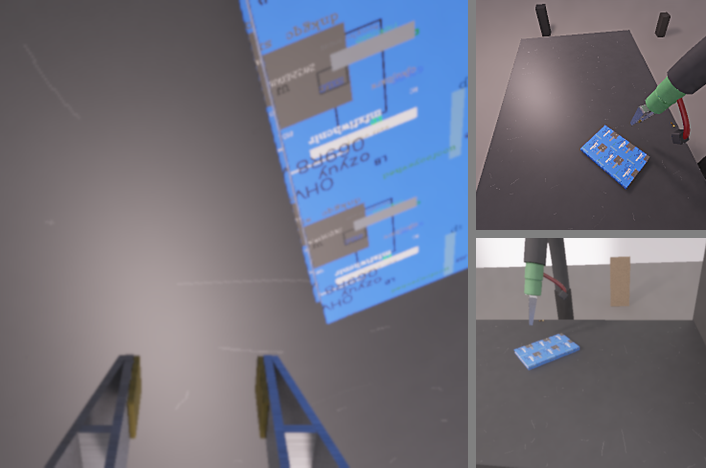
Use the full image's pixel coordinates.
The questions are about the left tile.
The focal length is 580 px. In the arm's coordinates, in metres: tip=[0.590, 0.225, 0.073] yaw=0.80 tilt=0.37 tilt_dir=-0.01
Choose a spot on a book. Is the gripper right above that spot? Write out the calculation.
Book: at (439, 130)
Spot straight below the gripper: (148, 198)
Gap right in the image ≈ 0.089 m
Gap up in the image ≈ 0.020 m
Image right, in the arm's axes = (cos(yaw), sin(yaw)) = (cos(0.80), sin(0.80)) = (0.697, 0.717)
Image up, in the arm's axes = (-sin(yaw), cos(yaw)) = (-0.717, 0.697)
Move = gap right × image right + gap up × image up = 0.089 × (0.697, 0.717) + 0.020 × (-0.717, 0.697) = (0.048, 0.078) m
Target = tip + move = (0.590, 0.225) + (0.048, 0.078) = (0.638, 0.303) m
Distance to move = √(0.048² + 0.078²) = 0.092 m
Lined up (within 0.02 m)? 0.092 ≥ 0.02, so no
